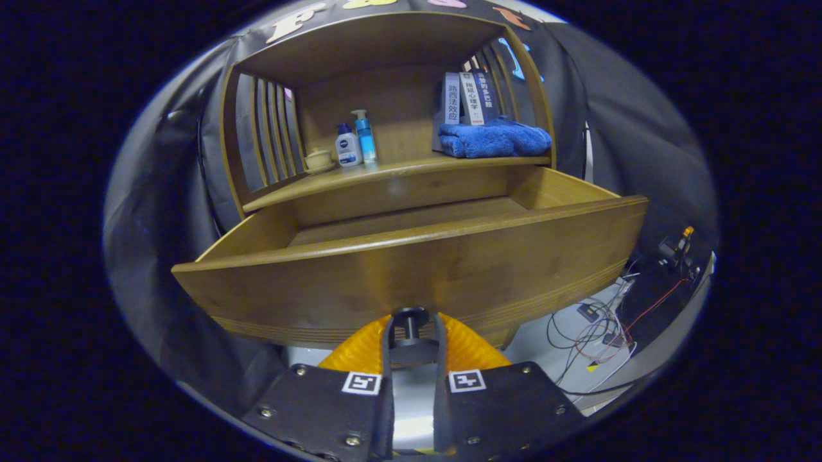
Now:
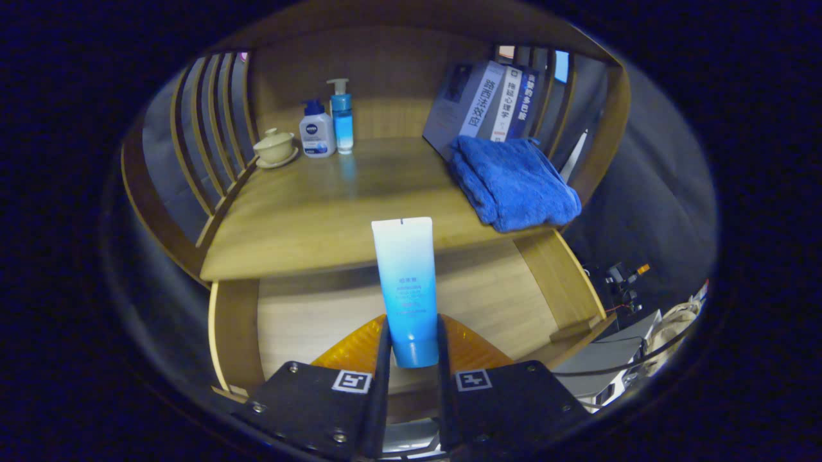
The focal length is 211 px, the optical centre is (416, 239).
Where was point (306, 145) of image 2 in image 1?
[340, 157]
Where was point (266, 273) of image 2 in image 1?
[299, 194]
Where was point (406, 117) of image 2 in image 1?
[414, 135]
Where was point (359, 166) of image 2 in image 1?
[379, 161]
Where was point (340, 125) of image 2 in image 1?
[364, 142]
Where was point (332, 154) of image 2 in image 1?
[360, 163]
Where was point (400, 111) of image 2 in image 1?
[409, 131]
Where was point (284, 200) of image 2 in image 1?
[324, 176]
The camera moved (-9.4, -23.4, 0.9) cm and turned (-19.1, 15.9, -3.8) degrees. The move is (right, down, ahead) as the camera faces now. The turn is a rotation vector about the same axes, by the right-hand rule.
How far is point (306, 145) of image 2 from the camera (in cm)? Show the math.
In image 1: (340, 157)
Lens distortion: too large to triangulate
Depth by eye ≈ 33.6 cm
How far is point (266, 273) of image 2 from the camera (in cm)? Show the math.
In image 1: (299, 194)
Lens distortion: too large to triangulate
Depth by eye ≈ 19.1 cm
